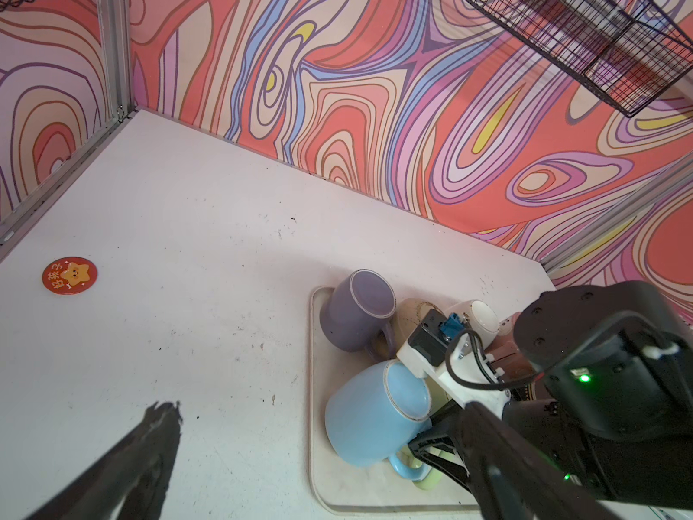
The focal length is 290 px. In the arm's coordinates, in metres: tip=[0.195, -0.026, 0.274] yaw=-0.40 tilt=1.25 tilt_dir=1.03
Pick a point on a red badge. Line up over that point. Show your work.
Red badge: at (69, 275)
Going straight down, the gripper lands at: (203, 507)
Offset right in the picture ~ -0.202 m
Offset up in the picture ~ 0.193 m
Picture right, in the arm's axes = (cos(yaw), sin(yaw)) = (cos(-0.40), sin(-0.40)) = (0.921, -0.389)
Picture up, in the arm's axes = (-sin(yaw), cos(yaw)) = (0.389, 0.921)
Move = offset right * picture right + offset up * picture up = -0.202 * (0.921, -0.389) + 0.193 * (0.389, 0.921) = (-0.111, 0.256) m
Target = tip + move = (0.195, -0.026) + (-0.111, 0.256) = (0.084, 0.230) m
Distance to move = sqrt((-0.111)**2 + 0.256**2) = 0.279 m
Lined up already (within 0.02 m)? 0.279 >= 0.02, so no
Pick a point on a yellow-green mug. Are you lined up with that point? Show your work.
Yellow-green mug: at (426, 483)
Going straight down, the gripper lands at: (203, 507)
Offset right in the picture ~ 0.248 m
Offset up in the picture ~ 0.025 m
Picture right, in the arm's axes = (cos(yaw), sin(yaw)) = (cos(-0.40), sin(-0.40)) = (0.921, -0.389)
Picture up, in the arm's axes = (-sin(yaw), cos(yaw)) = (0.389, 0.921)
Move = offset right * picture right + offset up * picture up = 0.248 * (0.921, -0.389) + 0.025 * (0.389, 0.921) = (0.238, -0.073) m
Target = tip + move = (0.195, -0.026) + (0.238, -0.073) = (0.433, -0.099) m
Distance to move = sqrt(0.238**2 + (-0.073)**2) = 0.249 m
Lined up (within 0.02 m)? 0.249 >= 0.02, so no
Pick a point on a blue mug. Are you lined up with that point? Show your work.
Blue mug: at (370, 418)
Going straight down, the gripper lands at: (203, 507)
Offset right in the picture ~ 0.133 m
Offset up in the picture ~ 0.061 m
Picture right, in the arm's axes = (cos(yaw), sin(yaw)) = (cos(-0.40), sin(-0.40)) = (0.921, -0.389)
Picture up, in the arm's axes = (-sin(yaw), cos(yaw)) = (0.389, 0.921)
Move = offset right * picture right + offset up * picture up = 0.133 * (0.921, -0.389) + 0.061 * (0.389, 0.921) = (0.146, 0.004) m
Target = tip + move = (0.195, -0.026) + (0.146, 0.004) = (0.341, -0.022) m
Distance to move = sqrt(0.146**2 + 0.004**2) = 0.146 m
Lined up (within 0.02 m)? 0.146 >= 0.02, so no
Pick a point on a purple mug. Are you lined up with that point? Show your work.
Purple mug: at (355, 315)
Going straight down, the gripper lands at: (203, 507)
Offset right in the picture ~ 0.136 m
Offset up in the picture ~ 0.180 m
Picture right, in the arm's axes = (cos(yaw), sin(yaw)) = (cos(-0.40), sin(-0.40)) = (0.921, -0.389)
Picture up, in the arm's axes = (-sin(yaw), cos(yaw)) = (0.389, 0.921)
Move = offset right * picture right + offset up * picture up = 0.136 * (0.921, -0.389) + 0.180 * (0.389, 0.921) = (0.195, 0.113) m
Target = tip + move = (0.195, -0.026) + (0.195, 0.113) = (0.390, 0.087) m
Distance to move = sqrt(0.195**2 + 0.113**2) = 0.225 m
Lined up (within 0.02 m)? 0.225 >= 0.02, so no
